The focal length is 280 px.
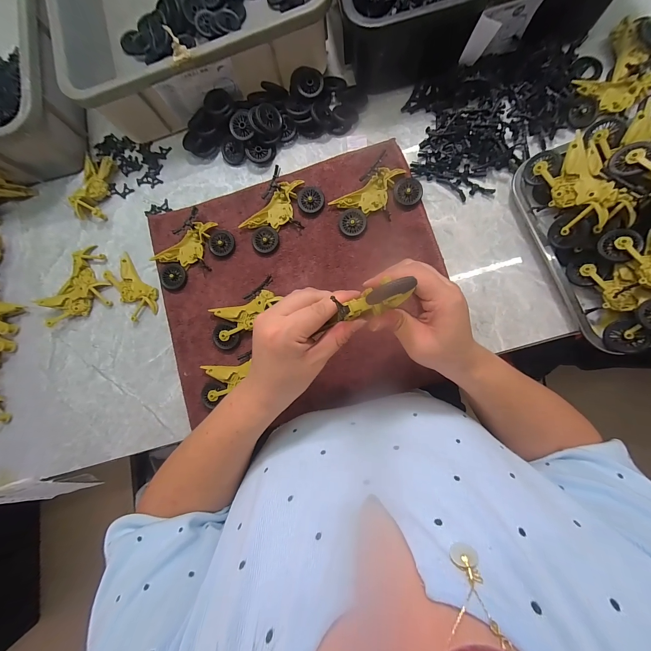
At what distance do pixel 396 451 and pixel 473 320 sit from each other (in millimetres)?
209

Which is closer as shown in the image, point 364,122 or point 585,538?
point 585,538

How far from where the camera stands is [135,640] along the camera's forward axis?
183mm

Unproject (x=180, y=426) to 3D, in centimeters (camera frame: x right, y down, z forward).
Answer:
(-20.2, 14.1, 38.3)

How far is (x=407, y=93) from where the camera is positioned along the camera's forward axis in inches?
15.82

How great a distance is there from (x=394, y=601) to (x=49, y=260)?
606 mm

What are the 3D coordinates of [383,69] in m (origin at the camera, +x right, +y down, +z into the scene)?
(0.081, -0.361, 0.389)

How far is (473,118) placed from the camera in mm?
367

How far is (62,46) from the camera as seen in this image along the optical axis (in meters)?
0.361

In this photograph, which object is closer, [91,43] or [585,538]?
[585,538]

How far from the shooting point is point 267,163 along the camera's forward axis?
1.357ft

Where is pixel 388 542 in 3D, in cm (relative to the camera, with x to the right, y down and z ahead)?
(4.2, 14.2, 18.1)

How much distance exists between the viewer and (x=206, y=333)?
1.275ft

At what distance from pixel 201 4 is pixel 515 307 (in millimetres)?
654

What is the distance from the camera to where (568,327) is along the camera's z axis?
1.127ft

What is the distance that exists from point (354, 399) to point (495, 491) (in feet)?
0.605

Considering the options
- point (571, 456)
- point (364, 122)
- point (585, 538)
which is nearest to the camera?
point (585, 538)

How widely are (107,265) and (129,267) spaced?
0.131 ft

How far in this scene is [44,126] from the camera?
1.219 feet

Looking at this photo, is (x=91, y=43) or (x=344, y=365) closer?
(x=344, y=365)

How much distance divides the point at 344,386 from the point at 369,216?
0.762ft

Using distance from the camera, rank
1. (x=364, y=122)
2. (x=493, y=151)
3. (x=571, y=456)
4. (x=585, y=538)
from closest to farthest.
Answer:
(x=585, y=538)
(x=571, y=456)
(x=493, y=151)
(x=364, y=122)

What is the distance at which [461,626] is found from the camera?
0.142 metres
